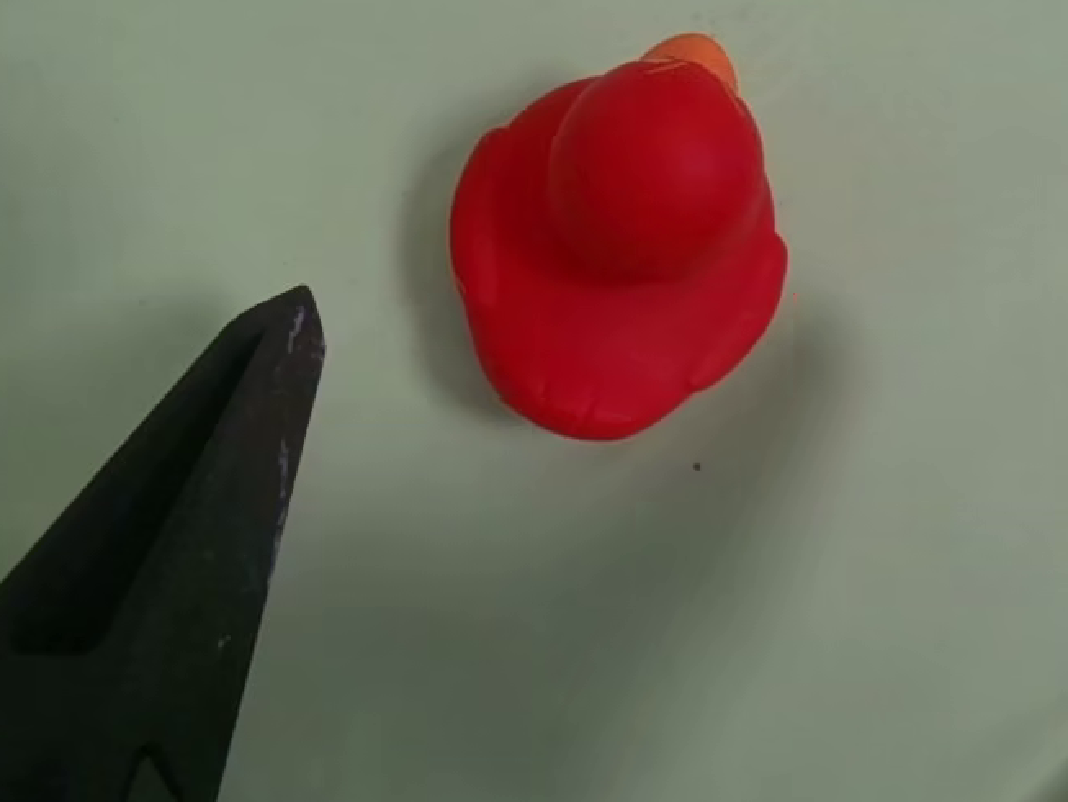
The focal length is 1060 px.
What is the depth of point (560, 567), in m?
0.16
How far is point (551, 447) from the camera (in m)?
0.16
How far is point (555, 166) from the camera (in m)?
0.13
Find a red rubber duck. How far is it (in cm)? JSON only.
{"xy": [617, 254], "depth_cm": 12.7}
